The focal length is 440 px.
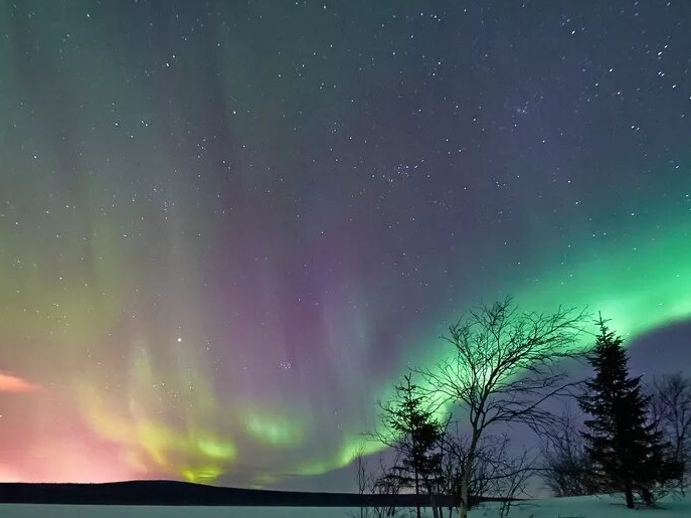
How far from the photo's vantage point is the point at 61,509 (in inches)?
1023

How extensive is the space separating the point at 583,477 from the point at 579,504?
1551 centimetres

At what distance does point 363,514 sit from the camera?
22.3m

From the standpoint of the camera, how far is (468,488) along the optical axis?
56.8 feet

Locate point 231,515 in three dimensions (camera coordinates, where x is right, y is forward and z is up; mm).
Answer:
(-6311, 23561, -14022)

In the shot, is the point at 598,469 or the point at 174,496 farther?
the point at 174,496

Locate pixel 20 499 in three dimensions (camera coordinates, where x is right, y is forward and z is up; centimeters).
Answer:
(-2978, 3781, -2198)

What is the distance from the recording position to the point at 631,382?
28444 mm

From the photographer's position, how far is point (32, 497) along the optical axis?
39263 mm

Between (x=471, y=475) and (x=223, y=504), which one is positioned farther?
(x=223, y=504)

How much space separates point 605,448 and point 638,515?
7307 mm

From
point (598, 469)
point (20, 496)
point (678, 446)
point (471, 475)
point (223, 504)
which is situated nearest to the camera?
point (471, 475)

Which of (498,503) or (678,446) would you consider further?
(678,446)

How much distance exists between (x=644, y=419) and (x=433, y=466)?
51.4 ft

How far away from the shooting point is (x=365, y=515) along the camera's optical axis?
72.9 ft

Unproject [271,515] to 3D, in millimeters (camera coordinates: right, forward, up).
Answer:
(-4380, 24899, -14708)

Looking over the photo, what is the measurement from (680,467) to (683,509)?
4.07m

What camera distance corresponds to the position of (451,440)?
17711 mm

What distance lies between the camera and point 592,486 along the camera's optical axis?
33.5 meters

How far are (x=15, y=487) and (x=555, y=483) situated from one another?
57.6 m

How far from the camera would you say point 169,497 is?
56072 mm

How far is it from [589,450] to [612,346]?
6509 millimetres

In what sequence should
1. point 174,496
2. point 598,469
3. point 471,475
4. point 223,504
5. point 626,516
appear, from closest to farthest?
point 471,475, point 626,516, point 598,469, point 223,504, point 174,496
